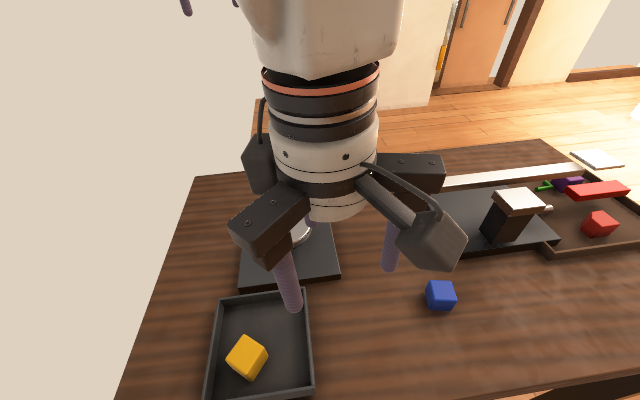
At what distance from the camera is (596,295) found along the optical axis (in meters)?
0.382

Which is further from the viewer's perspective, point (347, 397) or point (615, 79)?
point (615, 79)

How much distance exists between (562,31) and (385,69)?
1.939 meters

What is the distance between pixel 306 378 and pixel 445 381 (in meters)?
0.166

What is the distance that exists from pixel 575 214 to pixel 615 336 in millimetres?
232

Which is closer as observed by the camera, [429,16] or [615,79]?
[429,16]

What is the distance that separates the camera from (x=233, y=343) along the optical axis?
35.0 cm

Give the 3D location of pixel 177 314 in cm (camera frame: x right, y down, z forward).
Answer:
(-21.1, 16.9, 38.8)

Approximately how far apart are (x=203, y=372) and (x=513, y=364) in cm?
38.6

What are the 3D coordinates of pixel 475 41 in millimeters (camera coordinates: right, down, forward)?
(1607, -1638, 2713)

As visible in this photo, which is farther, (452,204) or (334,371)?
(452,204)

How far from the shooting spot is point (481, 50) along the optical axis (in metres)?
2.781

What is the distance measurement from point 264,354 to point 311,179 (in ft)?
0.880

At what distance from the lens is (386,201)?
0.487ft

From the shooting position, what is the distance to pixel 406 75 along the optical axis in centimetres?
247.9

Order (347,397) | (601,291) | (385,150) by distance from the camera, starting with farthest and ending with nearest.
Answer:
(385,150) → (601,291) → (347,397)

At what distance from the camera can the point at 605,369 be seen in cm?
31.6

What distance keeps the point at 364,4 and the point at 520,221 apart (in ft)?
1.386

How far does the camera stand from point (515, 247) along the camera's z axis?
43.0cm

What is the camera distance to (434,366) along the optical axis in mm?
326

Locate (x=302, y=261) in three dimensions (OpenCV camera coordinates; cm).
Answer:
(-2.8, 10.0, 42.5)

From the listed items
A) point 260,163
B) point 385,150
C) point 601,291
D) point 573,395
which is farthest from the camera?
point 385,150

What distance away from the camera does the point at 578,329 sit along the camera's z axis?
350 mm
